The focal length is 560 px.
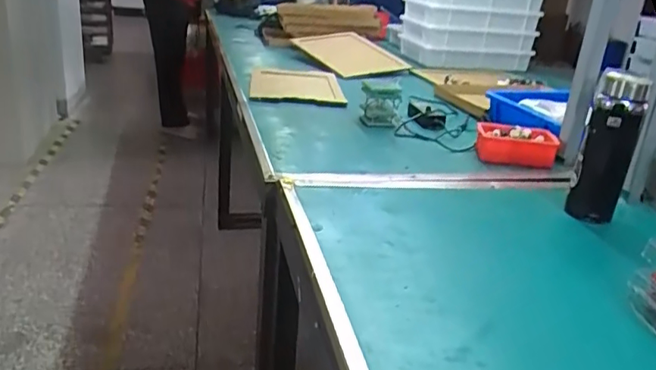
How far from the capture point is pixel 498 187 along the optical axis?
1030 mm

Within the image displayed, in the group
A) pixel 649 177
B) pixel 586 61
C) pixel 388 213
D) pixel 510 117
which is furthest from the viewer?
pixel 510 117

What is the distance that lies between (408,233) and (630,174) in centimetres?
46.1

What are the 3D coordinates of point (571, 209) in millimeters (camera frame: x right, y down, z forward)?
(398, 40, 917)

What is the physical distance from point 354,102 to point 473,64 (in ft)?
3.48

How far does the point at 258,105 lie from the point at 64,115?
157.0 centimetres

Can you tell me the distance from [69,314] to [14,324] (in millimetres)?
150

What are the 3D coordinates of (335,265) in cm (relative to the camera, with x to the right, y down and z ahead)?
(1.0, 9.8, 68.1)

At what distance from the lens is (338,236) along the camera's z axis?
0.77m

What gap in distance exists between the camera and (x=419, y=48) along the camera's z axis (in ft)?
7.43

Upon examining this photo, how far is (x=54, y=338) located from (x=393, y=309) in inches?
49.06

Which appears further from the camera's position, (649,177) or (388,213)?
(649,177)

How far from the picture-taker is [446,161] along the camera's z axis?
49.20 inches

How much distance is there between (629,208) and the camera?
37.72 inches

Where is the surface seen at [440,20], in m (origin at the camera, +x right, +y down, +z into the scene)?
(0.456, -0.667, 2.270)

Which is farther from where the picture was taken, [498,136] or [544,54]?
[544,54]

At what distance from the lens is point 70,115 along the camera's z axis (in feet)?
8.36

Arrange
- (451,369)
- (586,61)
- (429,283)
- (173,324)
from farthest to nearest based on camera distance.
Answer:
(173,324)
(586,61)
(429,283)
(451,369)

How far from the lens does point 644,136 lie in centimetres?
96.2

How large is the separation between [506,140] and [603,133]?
0.28 metres

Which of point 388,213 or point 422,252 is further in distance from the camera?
point 388,213

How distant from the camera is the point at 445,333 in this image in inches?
22.75

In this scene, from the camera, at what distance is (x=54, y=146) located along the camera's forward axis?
94.62 inches
